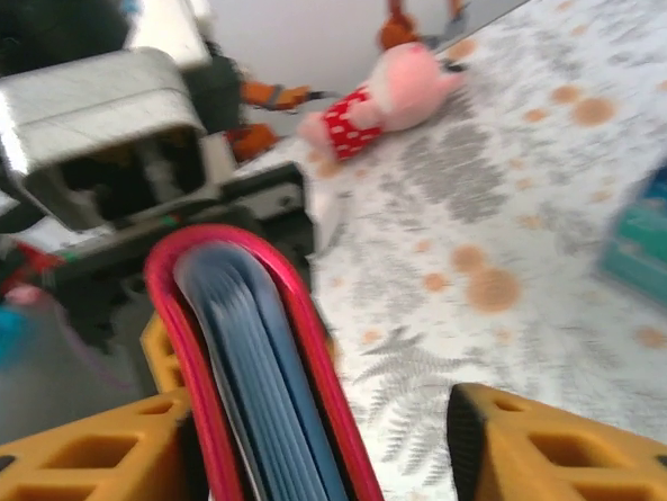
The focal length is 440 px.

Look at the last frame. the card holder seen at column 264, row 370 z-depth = 74mm
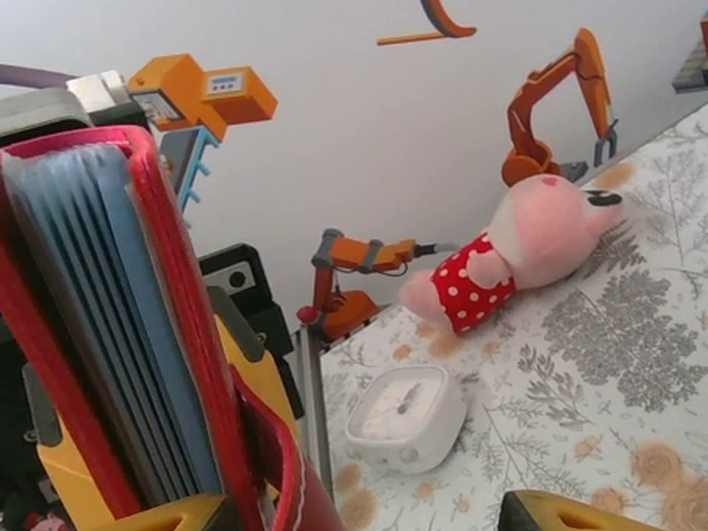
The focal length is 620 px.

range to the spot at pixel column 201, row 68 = 626mm
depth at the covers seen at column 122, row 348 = 82mm
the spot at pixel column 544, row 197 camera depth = 520mm
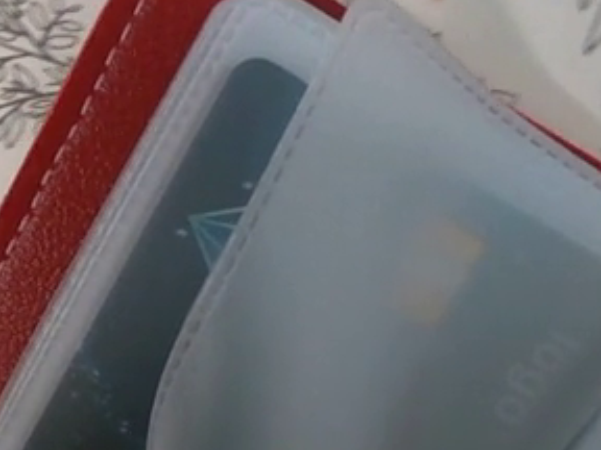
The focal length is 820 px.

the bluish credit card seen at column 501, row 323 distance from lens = 92mm
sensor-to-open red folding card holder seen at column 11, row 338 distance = 97mm
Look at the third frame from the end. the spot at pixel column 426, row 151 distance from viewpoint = 529mm
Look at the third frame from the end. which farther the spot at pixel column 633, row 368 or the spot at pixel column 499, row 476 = the spot at pixel column 633, row 368
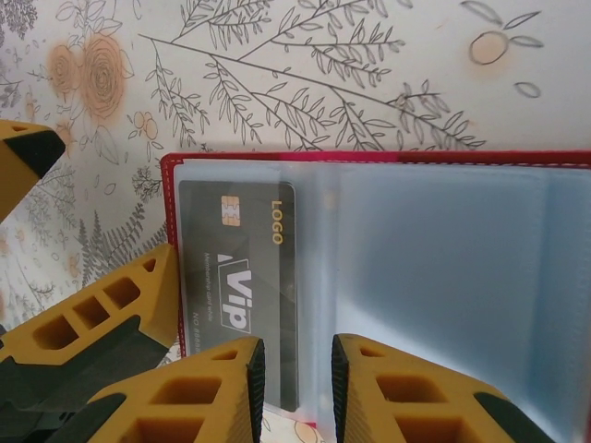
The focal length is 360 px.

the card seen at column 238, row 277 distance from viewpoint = 139mm
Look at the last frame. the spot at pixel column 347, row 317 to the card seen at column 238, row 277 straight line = 45mm
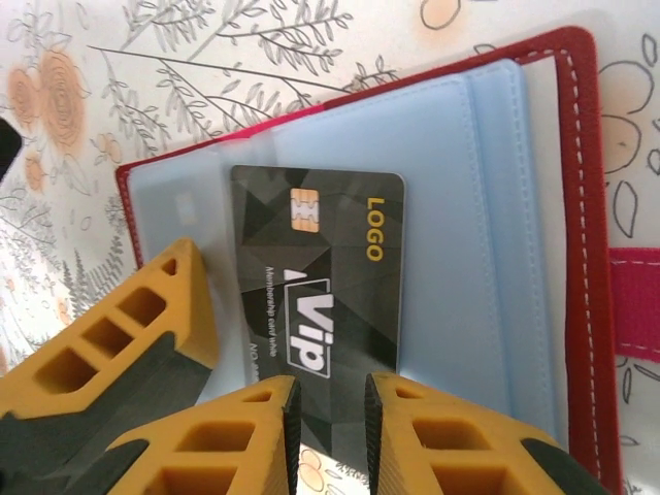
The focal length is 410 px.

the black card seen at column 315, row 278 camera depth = 110mm
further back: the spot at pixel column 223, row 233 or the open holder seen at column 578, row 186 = the spot at pixel column 223, row 233
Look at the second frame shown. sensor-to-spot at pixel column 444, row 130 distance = 687mm
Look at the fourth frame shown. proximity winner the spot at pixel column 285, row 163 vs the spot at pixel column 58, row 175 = the spot at pixel column 285, row 163
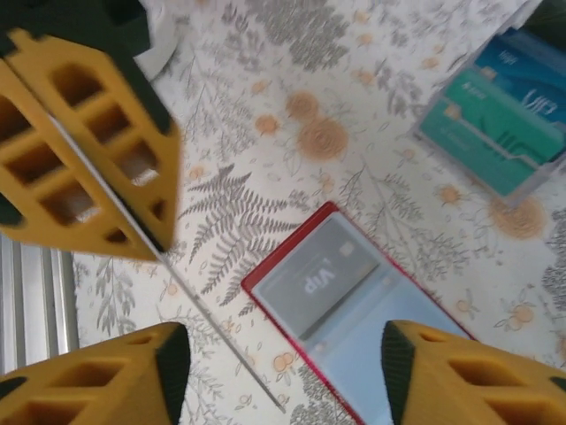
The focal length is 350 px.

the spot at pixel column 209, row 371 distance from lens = 274mm
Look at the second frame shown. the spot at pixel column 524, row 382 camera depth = 502mm
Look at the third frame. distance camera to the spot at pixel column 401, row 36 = 93mm
